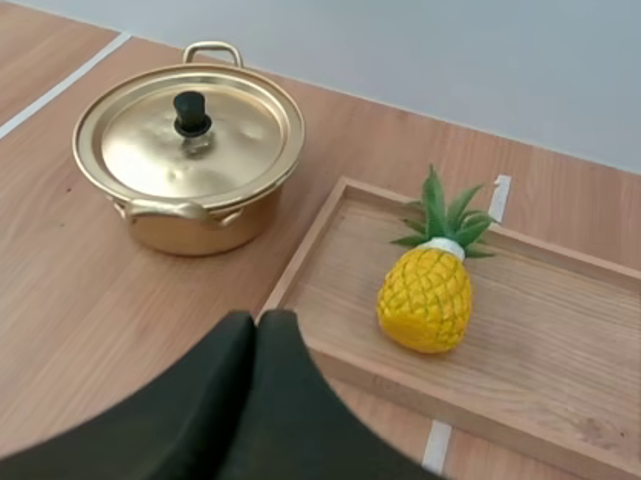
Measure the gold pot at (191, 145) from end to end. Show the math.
Real span ~ 16.4 cm
Edges: (140, 76), (261, 230)
Span in the image = sqrt((261 - 140)**2 + (230 - 76)**2) = 196 px
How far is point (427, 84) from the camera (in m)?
0.58
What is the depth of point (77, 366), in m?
0.38
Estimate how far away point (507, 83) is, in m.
0.55
